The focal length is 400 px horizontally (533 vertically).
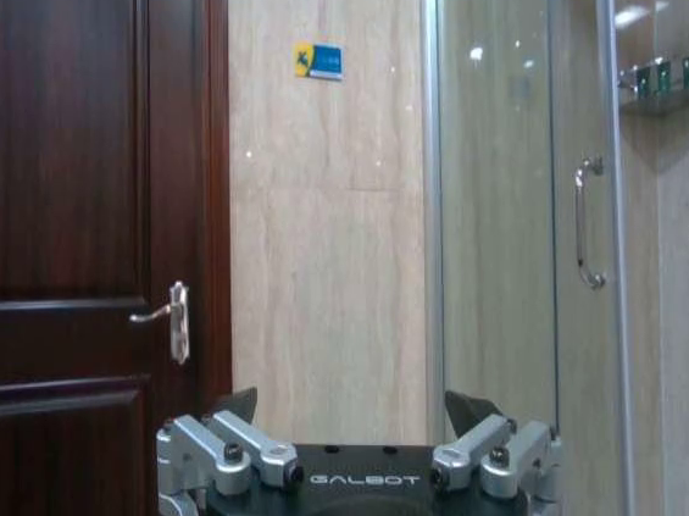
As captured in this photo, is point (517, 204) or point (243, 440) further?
point (517, 204)

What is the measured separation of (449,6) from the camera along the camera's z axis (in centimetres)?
106.5

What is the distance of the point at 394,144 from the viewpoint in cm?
104.4

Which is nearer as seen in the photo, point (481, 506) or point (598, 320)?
point (481, 506)

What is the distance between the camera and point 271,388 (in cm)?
92.1

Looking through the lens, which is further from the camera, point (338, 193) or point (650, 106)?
point (650, 106)

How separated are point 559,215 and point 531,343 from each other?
184 millimetres

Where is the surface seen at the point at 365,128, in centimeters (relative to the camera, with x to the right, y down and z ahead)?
(5.2, -24.8, 102.1)

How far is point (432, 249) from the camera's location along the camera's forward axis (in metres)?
1.03

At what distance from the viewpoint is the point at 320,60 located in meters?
0.99

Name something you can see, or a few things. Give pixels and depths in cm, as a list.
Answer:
- dark door (46,216): 88.1 cm

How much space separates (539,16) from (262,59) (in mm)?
591

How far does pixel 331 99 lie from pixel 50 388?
827 millimetres

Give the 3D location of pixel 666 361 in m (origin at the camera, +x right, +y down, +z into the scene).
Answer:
(1.012, 0.245, 1.271)

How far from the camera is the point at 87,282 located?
0.90 metres

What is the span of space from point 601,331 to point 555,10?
0.42 meters

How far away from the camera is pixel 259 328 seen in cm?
91.9

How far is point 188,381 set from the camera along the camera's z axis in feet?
3.13
